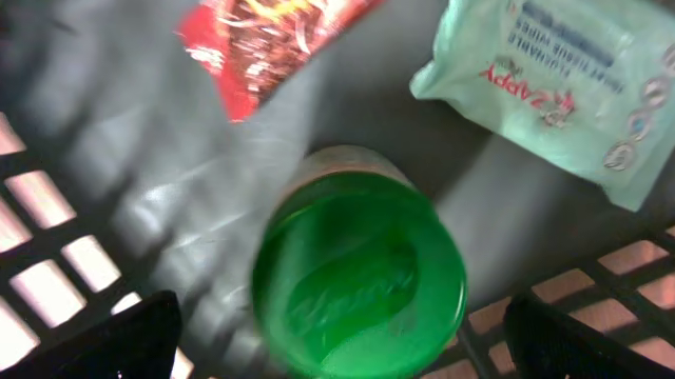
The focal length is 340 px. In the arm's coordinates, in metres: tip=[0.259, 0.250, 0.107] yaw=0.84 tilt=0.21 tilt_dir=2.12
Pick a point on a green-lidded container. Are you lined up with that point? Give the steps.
Green-lidded container: at (359, 275)
Spot straight below the gripper: (335, 297)
Offset right in the picture ≈ 0.007 m
Offset up in the picture ≈ 0.007 m
Picture right, in the arm's axes = (cos(yaw), sin(yaw)) = (cos(0.84), sin(0.84)) = (0.667, 0.745)
Picture up, in the arm's axes = (-sin(yaw), cos(yaw)) = (-0.745, 0.667)
Move = offset right × picture right + offset up × picture up = 0.007 × (0.667, 0.745) + 0.007 × (-0.745, 0.667) = (-0.001, 0.010) m
New position = tip + move = (0.259, 0.250) + (-0.001, 0.010) = (0.258, 0.260) m
Distance to move = √((-0.001)² + 0.010²) = 0.010 m
Lined up (within 0.02 m)? 0.010 < 0.02, so yes
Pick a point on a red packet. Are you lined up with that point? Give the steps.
Red packet: at (263, 41)
Spot straight below the gripper: (335, 297)
Offset right in the picture ≈ -0.027 m
Offset up in the picture ≈ 0.080 m
Picture right, in the arm's axes = (cos(yaw), sin(yaw)) = (cos(0.84), sin(0.84)) = (0.667, 0.745)
Picture up, in the arm's axes = (-sin(yaw), cos(yaw)) = (-0.745, 0.667)
Move = offset right × picture right + offset up × picture up = -0.027 × (0.667, 0.745) + 0.080 × (-0.745, 0.667) = (-0.078, 0.033) m
New position = tip + move = (0.259, 0.250) + (-0.078, 0.033) = (0.181, 0.283) m
Distance to move = √((-0.078)² + 0.033²) = 0.085 m
Lined up (within 0.02 m)? 0.085 ≥ 0.02, so no
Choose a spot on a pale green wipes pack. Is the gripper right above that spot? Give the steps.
Pale green wipes pack: at (559, 96)
Spot straight below the gripper: (335, 297)
Offset right in the picture ≈ 0.099 m
Offset up in the picture ≈ 0.060 m
Picture right, in the arm's axes = (cos(yaw), sin(yaw)) = (cos(0.84), sin(0.84)) = (0.667, 0.745)
Picture up, in the arm's axes = (-sin(yaw), cos(yaw)) = (-0.745, 0.667)
Move = offset right × picture right + offset up × picture up = 0.099 × (0.667, 0.745) + 0.060 × (-0.745, 0.667) = (0.021, 0.114) m
New position = tip + move = (0.259, 0.250) + (0.021, 0.114) = (0.280, 0.364) m
Distance to move = √(0.021² + 0.114²) = 0.116 m
Lined up (within 0.02 m)? 0.116 ≥ 0.02, so no
